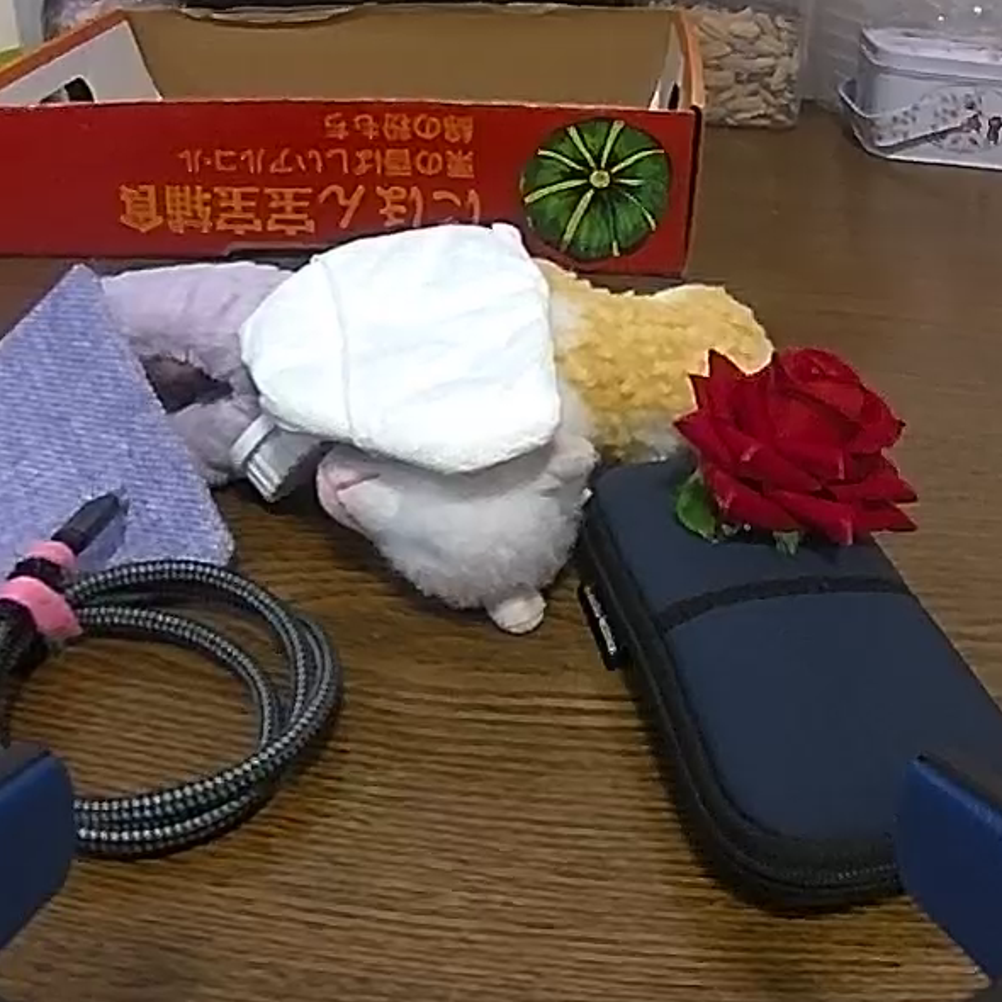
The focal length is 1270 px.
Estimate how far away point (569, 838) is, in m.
0.247
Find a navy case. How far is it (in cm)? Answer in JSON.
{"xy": [792, 680], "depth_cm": 24.8}
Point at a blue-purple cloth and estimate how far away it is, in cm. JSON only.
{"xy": [56, 420], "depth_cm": 33.9}
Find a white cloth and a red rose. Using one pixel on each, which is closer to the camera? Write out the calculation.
White cloth: at (405, 343), depth ~ 30.9 cm
Red rose: at (792, 442), depth ~ 27.8 cm
Compare the depths: 27.8 < 30.9
Answer: red rose
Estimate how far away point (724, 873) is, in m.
0.231
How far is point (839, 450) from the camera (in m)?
0.277
